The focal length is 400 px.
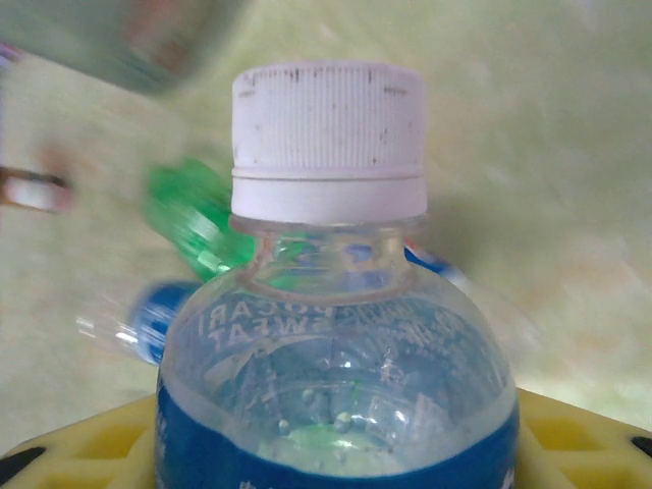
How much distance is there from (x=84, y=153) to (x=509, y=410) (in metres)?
0.509

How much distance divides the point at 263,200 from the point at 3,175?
1.548 feet

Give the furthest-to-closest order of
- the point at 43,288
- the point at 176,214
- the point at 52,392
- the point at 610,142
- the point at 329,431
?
1. the point at 43,288
2. the point at 52,392
3. the point at 176,214
4. the point at 610,142
5. the point at 329,431

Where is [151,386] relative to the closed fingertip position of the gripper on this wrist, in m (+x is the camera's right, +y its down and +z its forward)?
(-0.159, 0.089, 0.255)

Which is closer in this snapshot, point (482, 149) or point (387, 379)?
point (387, 379)

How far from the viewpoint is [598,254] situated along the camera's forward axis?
18.9 centimetres

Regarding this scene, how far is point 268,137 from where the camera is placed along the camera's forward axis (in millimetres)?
76

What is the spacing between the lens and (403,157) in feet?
0.264

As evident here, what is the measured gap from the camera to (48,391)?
44.0 centimetres

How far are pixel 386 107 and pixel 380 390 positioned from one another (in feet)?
0.169

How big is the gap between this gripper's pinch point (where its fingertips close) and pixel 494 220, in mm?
159

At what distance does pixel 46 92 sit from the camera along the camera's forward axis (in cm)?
51.3

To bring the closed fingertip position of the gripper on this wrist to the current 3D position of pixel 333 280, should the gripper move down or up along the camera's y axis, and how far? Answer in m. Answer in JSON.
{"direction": "up", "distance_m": 0.029}

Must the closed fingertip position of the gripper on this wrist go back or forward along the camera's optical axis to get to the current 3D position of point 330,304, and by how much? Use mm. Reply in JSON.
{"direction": "back", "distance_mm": 17}

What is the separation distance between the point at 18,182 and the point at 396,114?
47.8 centimetres

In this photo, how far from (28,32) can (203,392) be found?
329 millimetres

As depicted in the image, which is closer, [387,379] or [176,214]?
[387,379]

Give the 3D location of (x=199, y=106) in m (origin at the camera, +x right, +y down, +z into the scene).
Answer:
(-0.116, -0.124, 0.352)

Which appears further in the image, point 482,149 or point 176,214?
point 176,214

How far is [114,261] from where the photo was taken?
39.6 centimetres

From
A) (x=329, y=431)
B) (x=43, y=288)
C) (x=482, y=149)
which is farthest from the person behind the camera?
(x=43, y=288)

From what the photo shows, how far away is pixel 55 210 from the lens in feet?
1.441

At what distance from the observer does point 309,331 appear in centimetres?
7.1

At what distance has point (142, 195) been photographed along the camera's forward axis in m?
0.383

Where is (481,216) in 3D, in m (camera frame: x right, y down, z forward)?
(0.084, -0.016, 0.219)

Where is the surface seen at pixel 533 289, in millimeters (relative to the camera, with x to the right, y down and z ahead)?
(105, 23, 202)

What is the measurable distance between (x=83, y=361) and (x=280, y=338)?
43.3 cm
